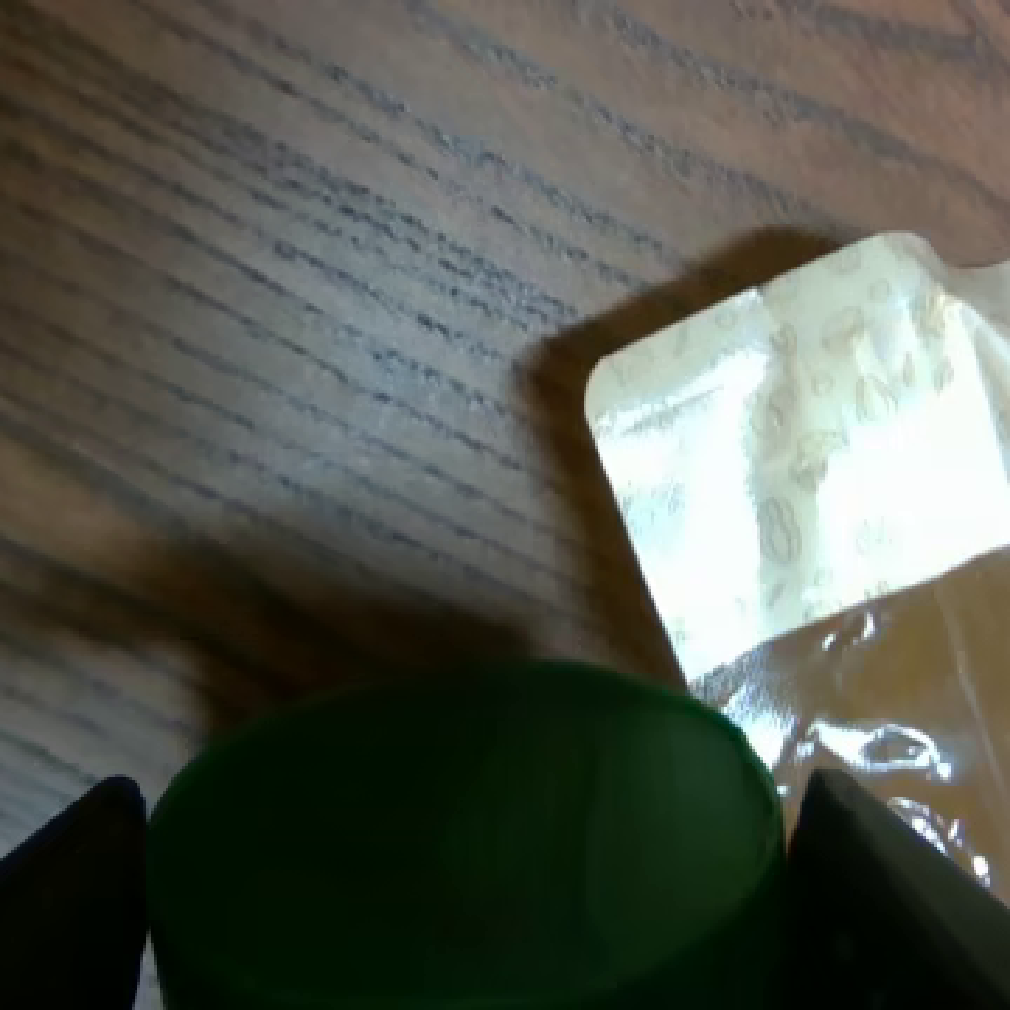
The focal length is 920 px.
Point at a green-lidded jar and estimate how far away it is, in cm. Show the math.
Location: (483, 837)
Endpoints: (150, 836), (781, 836)
Apparent span = 781 - 150 = 631 px
Physical span ~ 5.7 cm
Distance from the camera = focal length * physical span / apparent span = 920 * 5.7 / 631 = 8.3 cm
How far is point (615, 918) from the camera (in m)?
0.073
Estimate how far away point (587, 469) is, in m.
0.131
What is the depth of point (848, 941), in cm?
7.2
